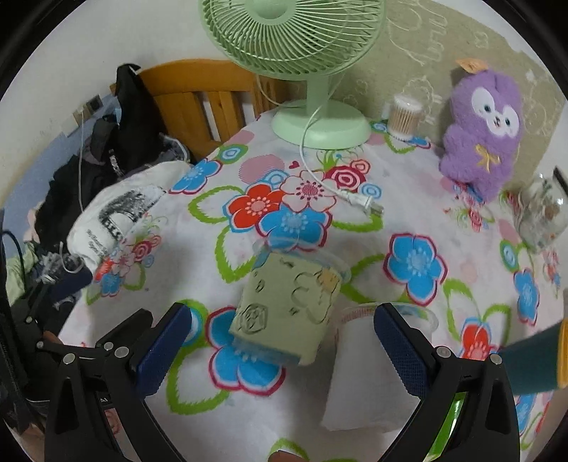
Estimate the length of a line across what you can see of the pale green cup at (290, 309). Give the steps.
Real span ≈ 5.5 cm
Edges: (242, 292), (328, 323)
Span in the image = √((328 - 242)² + (323 - 292)²) = 91 px
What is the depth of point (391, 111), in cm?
29.8
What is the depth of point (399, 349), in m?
0.078
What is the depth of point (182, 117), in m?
0.605
